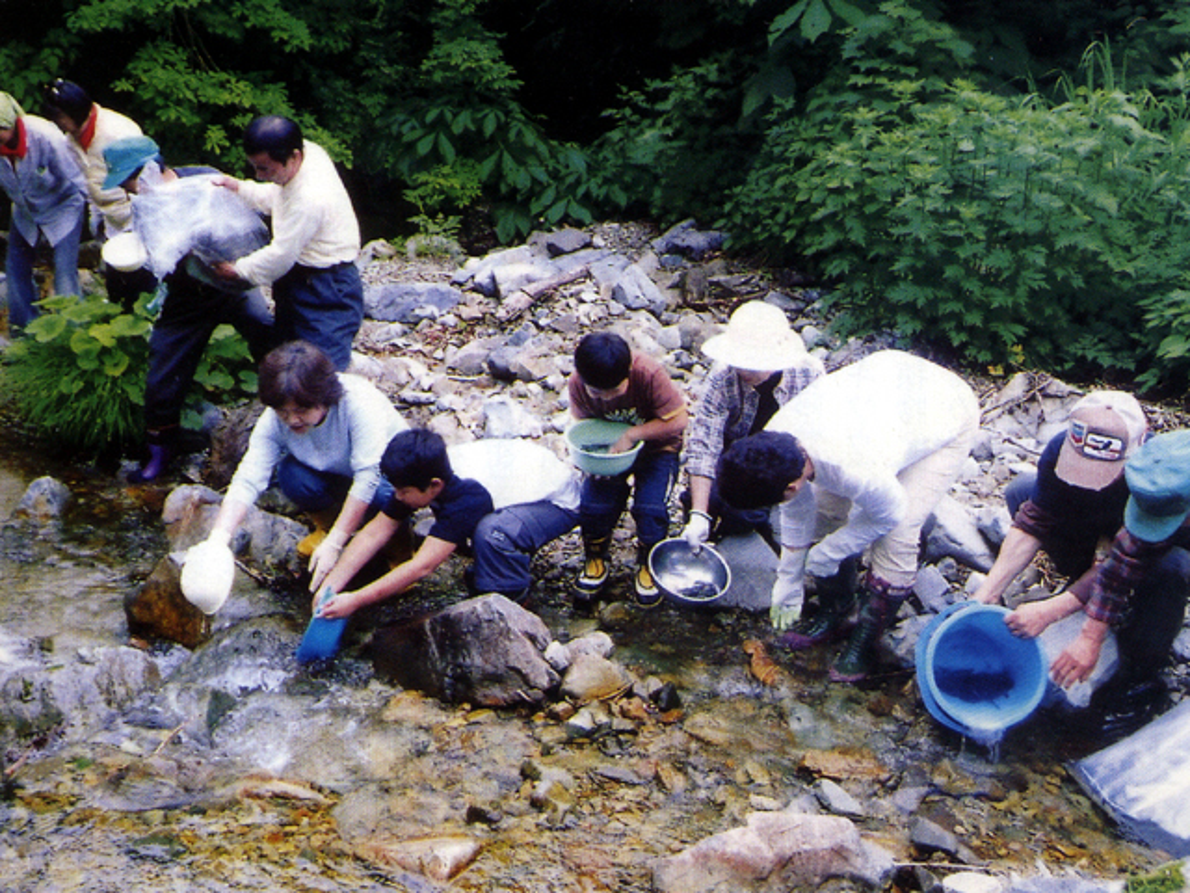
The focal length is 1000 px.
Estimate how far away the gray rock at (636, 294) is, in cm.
615.6
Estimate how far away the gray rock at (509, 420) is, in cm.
492.2
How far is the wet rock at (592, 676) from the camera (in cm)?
337.9
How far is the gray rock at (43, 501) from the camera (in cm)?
441.0
